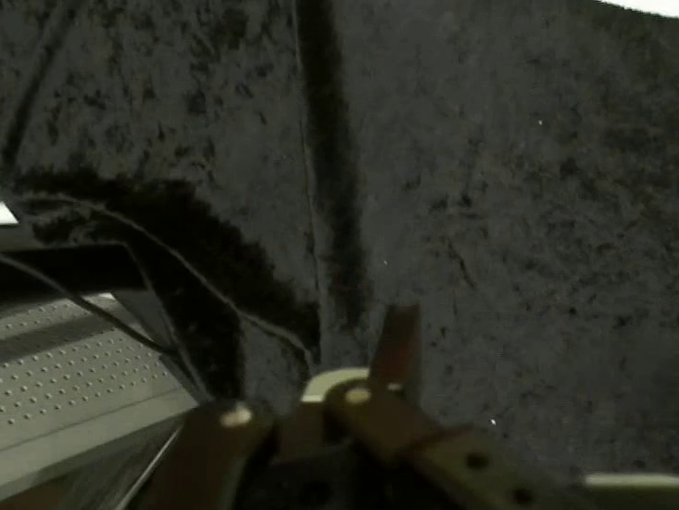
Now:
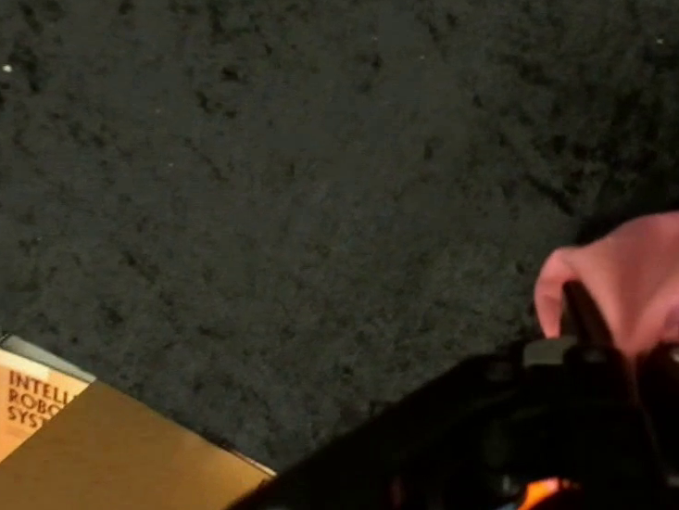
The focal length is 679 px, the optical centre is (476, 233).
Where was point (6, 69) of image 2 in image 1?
[492, 422]
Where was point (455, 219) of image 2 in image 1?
out of view
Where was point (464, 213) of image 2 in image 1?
out of view
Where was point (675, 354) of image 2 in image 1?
on the gripper
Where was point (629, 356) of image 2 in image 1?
on the gripper
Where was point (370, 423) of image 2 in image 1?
on the gripper
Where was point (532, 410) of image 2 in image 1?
on the gripper
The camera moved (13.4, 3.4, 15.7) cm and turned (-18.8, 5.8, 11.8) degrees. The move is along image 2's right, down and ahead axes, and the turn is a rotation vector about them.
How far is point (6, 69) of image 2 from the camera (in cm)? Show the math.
Match in image 1: (492, 422)
Lens distortion: small
Corrected for the turn = (492, 422) rotated by (18.8, -5.8, -11.8) degrees = (438, 196)
Parallax in x = 438 - 6 = 432 px
Pixels from centre = 438 - 476 = -38 px
Depth = (focal length * move right - pixels from centre * move ahead) / parallax = (679 * 13.4 - (-38) * 15.7) / 432 = (9098.6 - (-596.6)) / 432 = 9695.2 / 432 = 22.4 cm
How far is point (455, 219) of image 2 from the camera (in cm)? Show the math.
Match in image 1: out of view, so can't triangulate
Estimated depth ~ 21.7 cm
